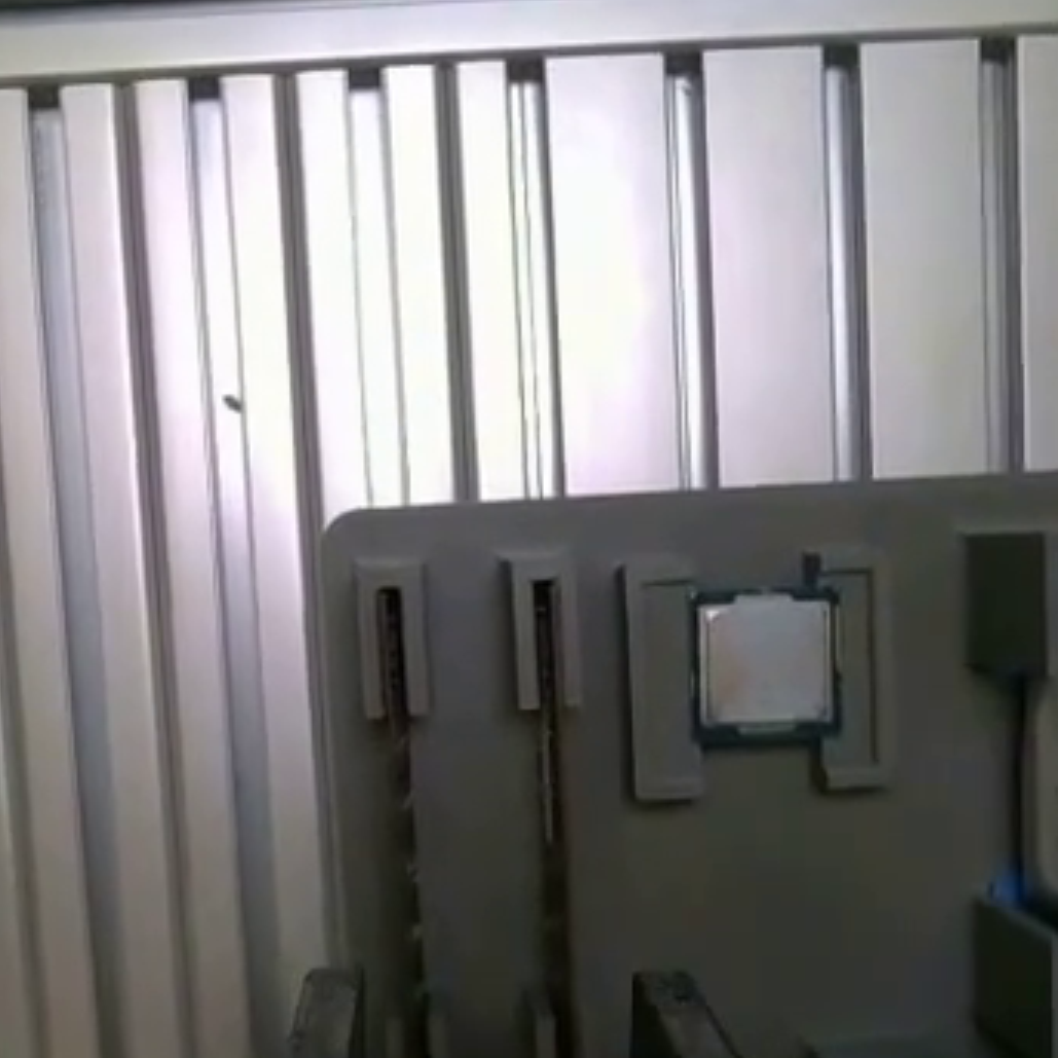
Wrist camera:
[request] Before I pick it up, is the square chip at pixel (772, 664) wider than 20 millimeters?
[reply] Yes.
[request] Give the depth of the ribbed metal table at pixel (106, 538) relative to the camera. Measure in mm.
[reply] 309 millimeters.
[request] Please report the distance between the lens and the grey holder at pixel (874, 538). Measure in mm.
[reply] 302 millimeters.
